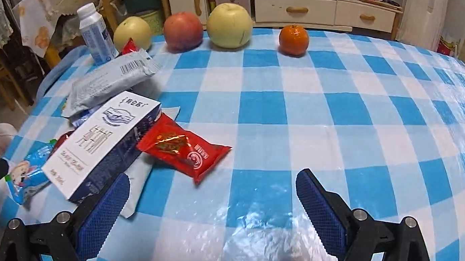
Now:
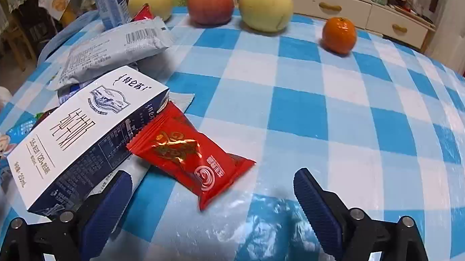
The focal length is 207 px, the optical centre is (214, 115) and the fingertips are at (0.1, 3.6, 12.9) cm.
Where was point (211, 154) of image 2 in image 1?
[197, 143]
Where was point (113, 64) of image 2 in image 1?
[114, 91]
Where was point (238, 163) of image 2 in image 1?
[218, 149]
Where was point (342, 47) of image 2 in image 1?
[296, 50]
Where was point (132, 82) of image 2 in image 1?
[133, 102]
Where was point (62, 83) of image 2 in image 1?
[75, 110]
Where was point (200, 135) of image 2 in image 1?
[187, 132]
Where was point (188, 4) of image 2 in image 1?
[165, 33]
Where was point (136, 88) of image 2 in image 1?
[137, 106]
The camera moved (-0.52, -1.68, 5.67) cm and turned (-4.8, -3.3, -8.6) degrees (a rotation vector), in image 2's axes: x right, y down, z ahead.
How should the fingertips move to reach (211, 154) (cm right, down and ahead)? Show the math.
Match in image 1: (197, 143)
Lens distortion: small
Corrected for the turn = (197, 143) rotated by (4.8, 3.3, 8.6) degrees = (206, 124)
Disparity in y = 124 - 154 = -30 px
Pixels from centre = 124 - 115 = 9 px
Depth = (focal length × move down - pixels from centre × move ahead) / disparity = (207 × (-1.68) - 9 × 5.67) / (-30) = (-347.76 - 51.03) / (-30) = -398.79 / (-30) = 13.3 cm
Right of the camera = (x - centre x) × depth / focal length = (211 - 214) × 13.3 / 207 = -0.2 cm
Down from the camera = (y - centre y) × depth / focal length = (154 - 115) × 13.3 / 207 = 2.5 cm
From the fingertips = (right, down, depth) - fingertips = (-0.2, 2.5, 13.3) - (0.1, 3.6, 12.9) = (-0.3, -1.1, 0.4) cm
Between the fingers? maybe
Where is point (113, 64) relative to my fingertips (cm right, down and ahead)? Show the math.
Match in image 1: (114, 91)
Lens distortion: noticeable, but triangulation still works here
Corrected for the turn = (114, 91) rotated by (4.8, 3.3, 8.6) degrees = (133, 60)
Disparity in x = 133 - 113 = 20 px
Pixels from centre = 133 - 214 = -81 px
Depth = (focal length × move right - pixels from centre × move ahead) / disparity = (207 × (-0.52) - (-81) × 5.67) / 20 = (-107.64 - (-459.27)) / 20 = 351.63 / 20 = 17.6 cm
Right of the camera ≈ -9.7 cm
Down from the camera ≈ -4.8 cm
From the fingertips = (right, down, depth) - fingertips = (-9.7, -4.8, 17.6) - (0.1, 3.6, 12.9) = (-9.8, -8.4, 4.7) cm
Between the fingers? no
